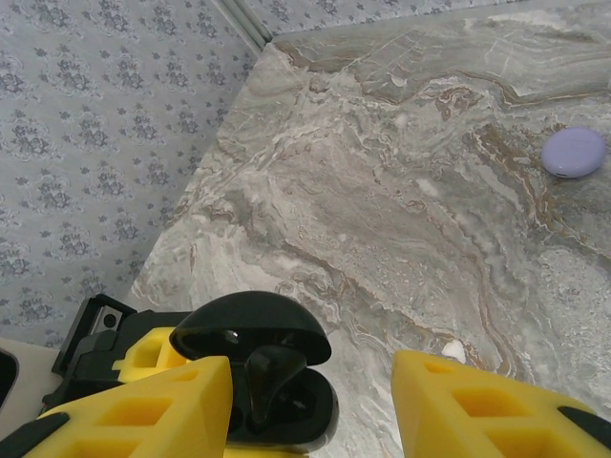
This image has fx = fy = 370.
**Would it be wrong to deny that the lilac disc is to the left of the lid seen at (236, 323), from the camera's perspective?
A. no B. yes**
A

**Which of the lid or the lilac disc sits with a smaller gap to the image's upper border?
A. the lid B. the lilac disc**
B

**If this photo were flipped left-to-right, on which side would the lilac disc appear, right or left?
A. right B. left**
B

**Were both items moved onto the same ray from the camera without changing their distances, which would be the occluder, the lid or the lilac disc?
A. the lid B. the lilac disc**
A

